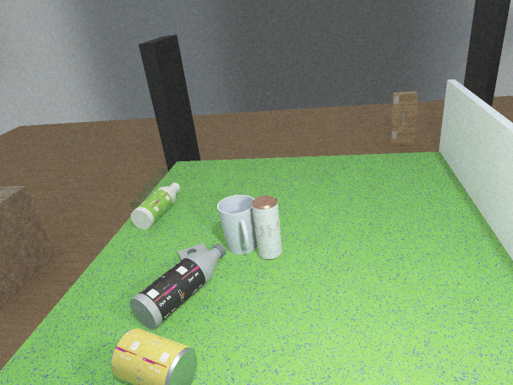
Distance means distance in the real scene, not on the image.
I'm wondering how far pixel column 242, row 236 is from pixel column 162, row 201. about 0.30 metres
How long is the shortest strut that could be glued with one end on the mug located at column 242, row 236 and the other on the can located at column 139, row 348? about 0.26 metres
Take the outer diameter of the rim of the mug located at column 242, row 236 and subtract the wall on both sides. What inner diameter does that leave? about 0.08 metres
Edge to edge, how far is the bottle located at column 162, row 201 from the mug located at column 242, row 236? about 0.22 metres
